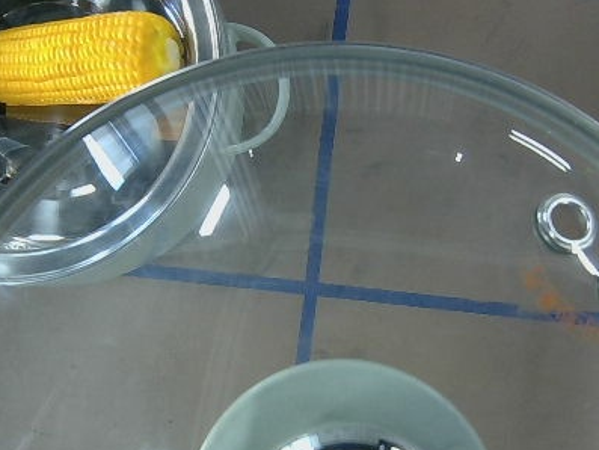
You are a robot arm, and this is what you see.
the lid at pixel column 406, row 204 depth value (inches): 18.9
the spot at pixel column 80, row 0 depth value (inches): 18.3
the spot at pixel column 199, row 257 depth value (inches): 18.4
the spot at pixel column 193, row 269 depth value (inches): 18.7
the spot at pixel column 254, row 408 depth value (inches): 6.0
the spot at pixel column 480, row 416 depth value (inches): 19.8
